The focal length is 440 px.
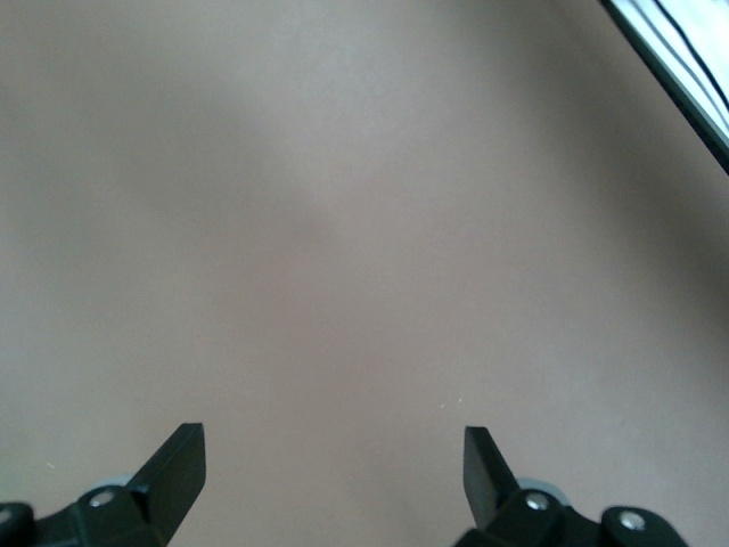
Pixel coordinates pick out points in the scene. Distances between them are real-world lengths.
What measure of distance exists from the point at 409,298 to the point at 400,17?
0.953ft

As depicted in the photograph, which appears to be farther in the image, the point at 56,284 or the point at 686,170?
the point at 56,284

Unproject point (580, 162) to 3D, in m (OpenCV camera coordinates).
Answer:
(0.210, -0.112, 0.433)

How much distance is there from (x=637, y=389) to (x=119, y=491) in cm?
46.3

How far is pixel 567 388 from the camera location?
17.29 inches

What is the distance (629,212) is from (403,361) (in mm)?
268

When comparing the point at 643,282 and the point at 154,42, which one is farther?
the point at 154,42

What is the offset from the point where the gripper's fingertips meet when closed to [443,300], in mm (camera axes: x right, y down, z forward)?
(89, -34, 290)

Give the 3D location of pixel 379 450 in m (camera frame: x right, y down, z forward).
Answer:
(0.013, 0.185, 0.464)

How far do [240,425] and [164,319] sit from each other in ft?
0.479

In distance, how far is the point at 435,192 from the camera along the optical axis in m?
0.452

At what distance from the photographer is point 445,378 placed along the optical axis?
0.455 m

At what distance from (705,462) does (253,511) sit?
0.465 metres

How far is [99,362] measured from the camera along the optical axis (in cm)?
50.5

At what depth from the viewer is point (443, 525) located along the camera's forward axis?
457mm

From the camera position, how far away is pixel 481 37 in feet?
1.452

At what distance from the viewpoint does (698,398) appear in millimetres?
423

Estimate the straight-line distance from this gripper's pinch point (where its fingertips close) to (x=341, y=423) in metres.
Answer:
0.321

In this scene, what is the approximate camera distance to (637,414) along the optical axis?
0.431 m

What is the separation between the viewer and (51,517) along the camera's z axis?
108 millimetres

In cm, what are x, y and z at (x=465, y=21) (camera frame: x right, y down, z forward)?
(10.0, -25.8, 44.4)

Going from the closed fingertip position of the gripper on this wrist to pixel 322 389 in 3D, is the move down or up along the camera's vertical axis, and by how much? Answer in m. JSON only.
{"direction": "down", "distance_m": 0.062}

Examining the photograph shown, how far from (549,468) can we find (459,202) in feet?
0.936

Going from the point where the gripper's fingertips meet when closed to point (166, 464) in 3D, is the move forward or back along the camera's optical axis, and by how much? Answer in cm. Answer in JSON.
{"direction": "back", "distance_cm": 4.1}
